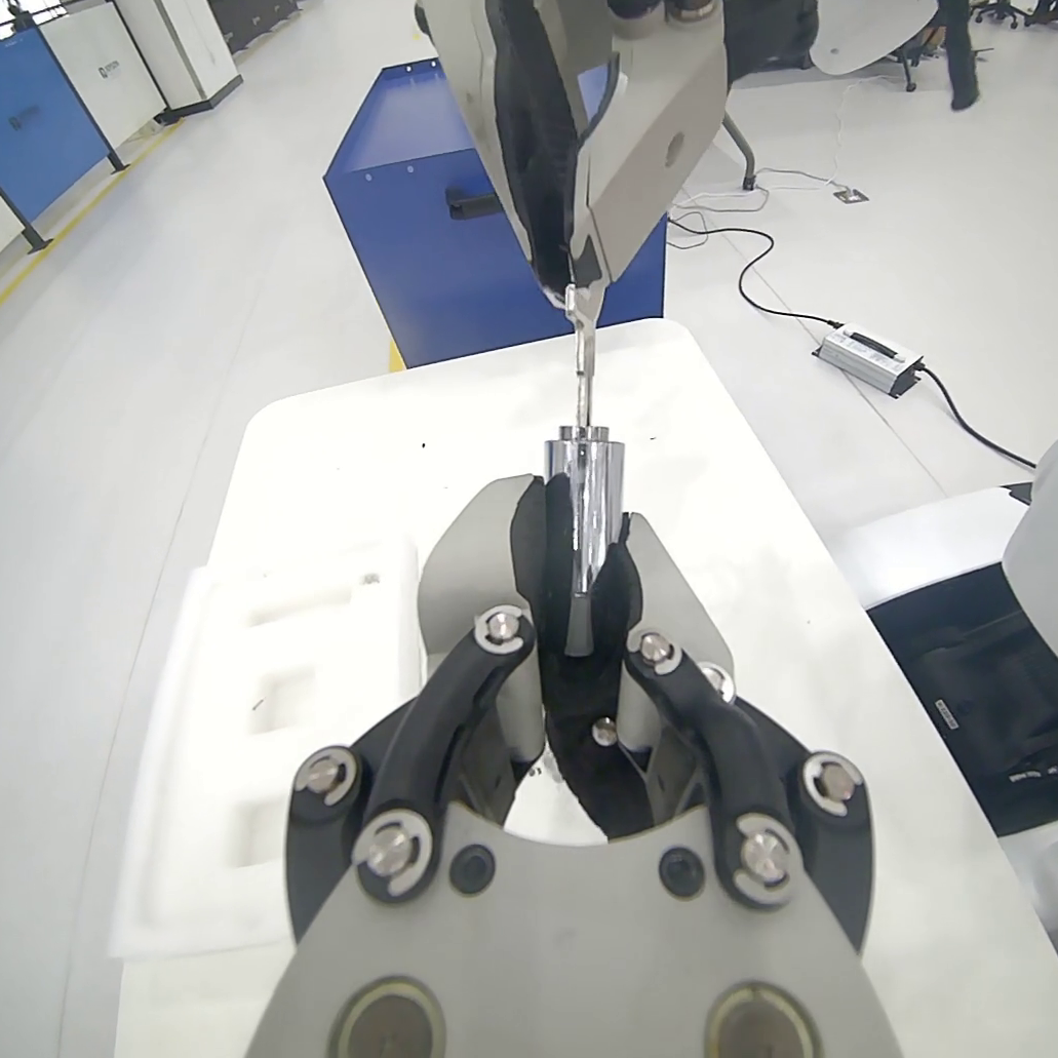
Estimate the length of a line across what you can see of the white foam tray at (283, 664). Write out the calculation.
Real size ≈ 28.8 cm
Opposite edges: (229, 948), (319, 559)
Size in pixels = √((319 - 229)² + (948 - 559)²) = 399 px
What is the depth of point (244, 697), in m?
0.381
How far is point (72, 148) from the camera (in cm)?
314.8
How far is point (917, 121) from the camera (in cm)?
265.4
